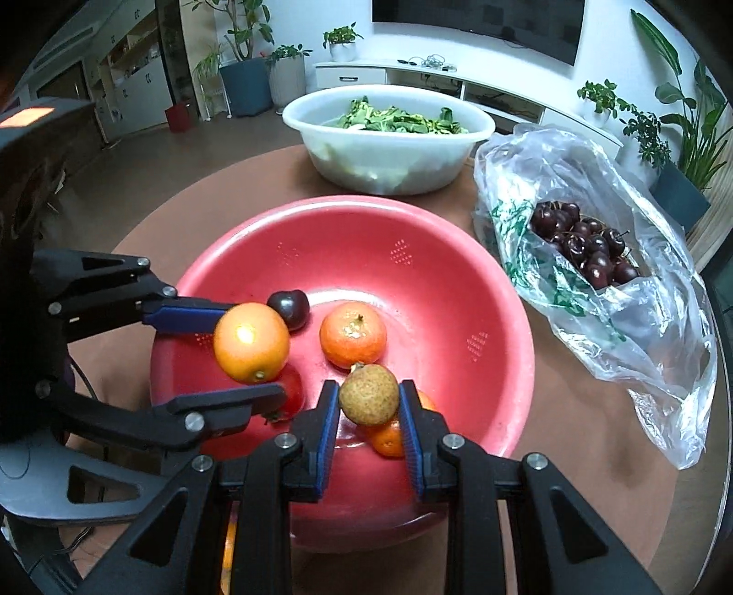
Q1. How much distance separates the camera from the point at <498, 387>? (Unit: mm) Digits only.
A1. 114

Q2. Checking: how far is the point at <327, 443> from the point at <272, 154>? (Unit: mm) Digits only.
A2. 393

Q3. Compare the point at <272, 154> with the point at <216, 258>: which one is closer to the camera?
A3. point at <216, 258>

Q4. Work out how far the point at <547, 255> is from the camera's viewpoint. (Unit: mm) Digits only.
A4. 161

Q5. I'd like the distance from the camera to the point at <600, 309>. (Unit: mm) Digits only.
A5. 135

